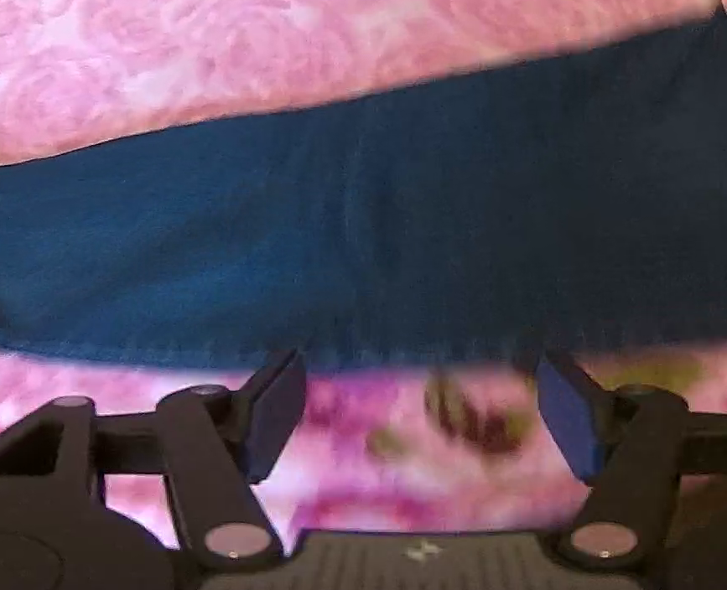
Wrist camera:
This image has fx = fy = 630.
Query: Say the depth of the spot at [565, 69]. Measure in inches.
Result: 14.8 inches
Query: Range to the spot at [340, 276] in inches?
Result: 14.0 inches
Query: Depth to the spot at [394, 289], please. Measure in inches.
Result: 13.8 inches
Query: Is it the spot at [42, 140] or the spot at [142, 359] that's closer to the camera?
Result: The spot at [142, 359]
